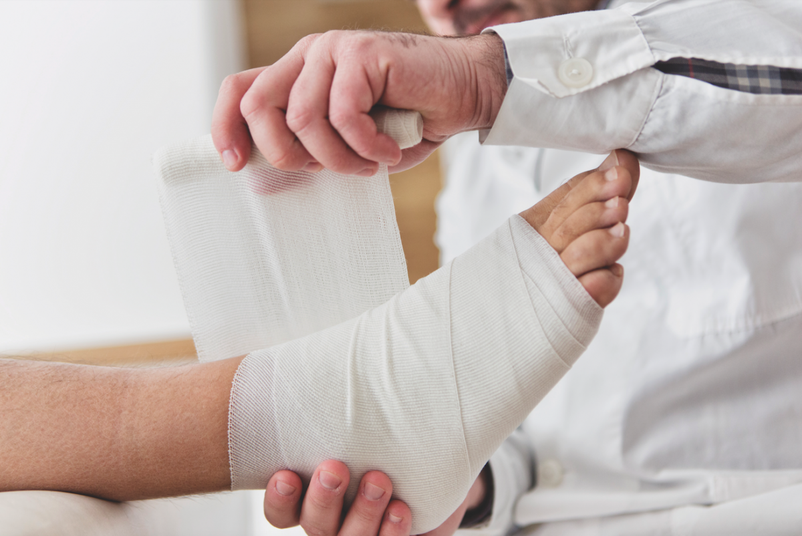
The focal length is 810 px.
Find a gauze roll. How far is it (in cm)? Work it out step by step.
Location: (278, 242)
Edges: (175, 259), (396, 225)
Apparent size = √((396 - 175)² + (259 - 225)²) = 224 px
Physical size ≈ 9.5 cm
Distance from the camera = focal length × physical size / apparent size = 810 × 9.5 / 224 = 34.4 cm
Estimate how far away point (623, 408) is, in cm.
41.2
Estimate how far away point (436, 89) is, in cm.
28.8
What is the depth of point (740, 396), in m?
0.394
